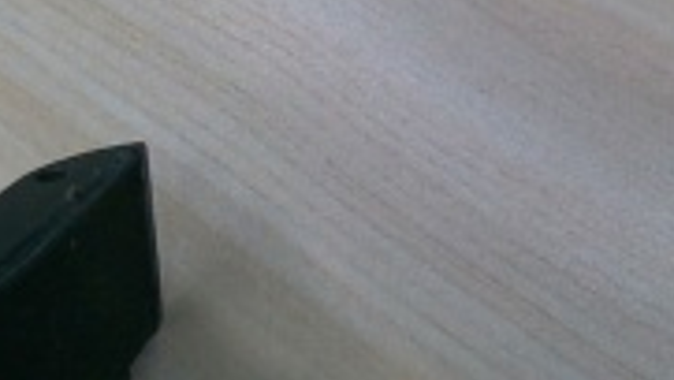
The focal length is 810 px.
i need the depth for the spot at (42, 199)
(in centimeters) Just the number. 7.2
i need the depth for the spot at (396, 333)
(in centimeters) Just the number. 10.0
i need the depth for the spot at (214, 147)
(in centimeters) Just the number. 11.3
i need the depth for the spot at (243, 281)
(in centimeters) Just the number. 10.5
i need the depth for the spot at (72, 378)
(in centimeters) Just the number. 7.1
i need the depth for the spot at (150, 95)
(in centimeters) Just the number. 11.7
